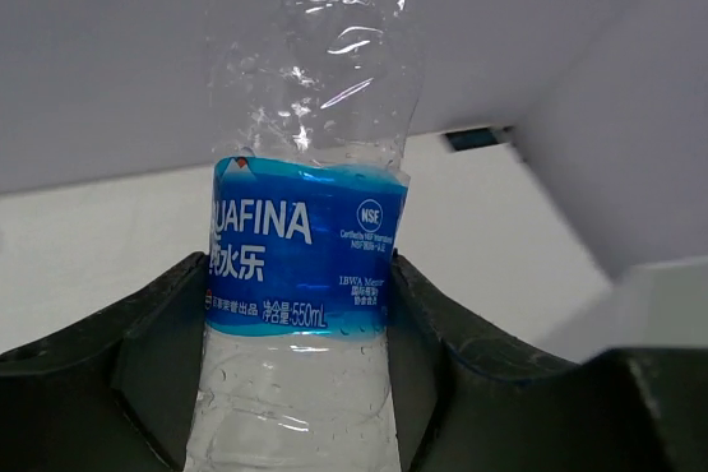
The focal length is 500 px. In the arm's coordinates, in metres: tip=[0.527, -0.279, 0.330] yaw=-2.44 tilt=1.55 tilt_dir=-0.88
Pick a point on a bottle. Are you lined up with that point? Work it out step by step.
Bottle: at (331, 203)
Spot straight below the gripper: (296, 265)
Gap right in the image ≈ -0.003 m
Gap up in the image ≈ -0.002 m
Image right, in the arm's axes = (cos(yaw), sin(yaw)) = (cos(-2.44), sin(-2.44)) = (-0.764, -0.645)
Image up, in the arm's axes = (-sin(yaw), cos(yaw)) = (0.645, -0.764)
Move = gap right × image right + gap up × image up = -0.003 × (-0.764, -0.645) + (-0.002) × (0.645, -0.764) = (0.001, 0.003) m
New position = tip + move = (0.527, -0.279) + (0.001, 0.003) = (0.528, -0.276) m
Distance to move = √(0.001² + 0.003²) = 0.003 m
Lined up (within 0.02 m)? 0.003 < 0.02, so yes
